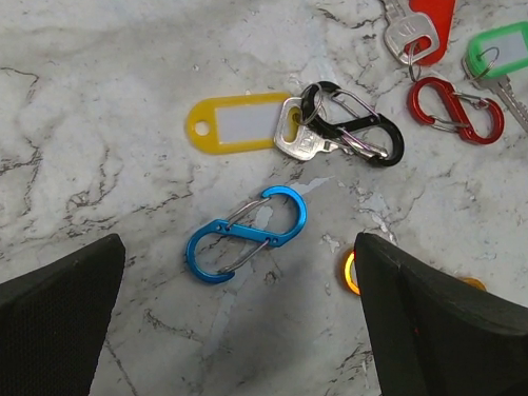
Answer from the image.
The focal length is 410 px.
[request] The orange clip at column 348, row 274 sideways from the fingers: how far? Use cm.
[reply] 4.5 centimeters to the right.
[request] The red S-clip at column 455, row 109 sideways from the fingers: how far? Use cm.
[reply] 9.8 centimeters to the right.
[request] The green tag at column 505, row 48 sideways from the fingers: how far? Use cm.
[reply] 12.9 centimeters to the right.
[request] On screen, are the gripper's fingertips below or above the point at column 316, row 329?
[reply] Above.
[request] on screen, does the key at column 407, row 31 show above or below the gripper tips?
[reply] Above.
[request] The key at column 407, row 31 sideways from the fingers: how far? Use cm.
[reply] 7.5 centimeters to the right.
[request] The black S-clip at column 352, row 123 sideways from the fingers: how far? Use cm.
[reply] 4.7 centimeters to the right.
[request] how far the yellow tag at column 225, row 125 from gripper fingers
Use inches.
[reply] 1.9 inches.
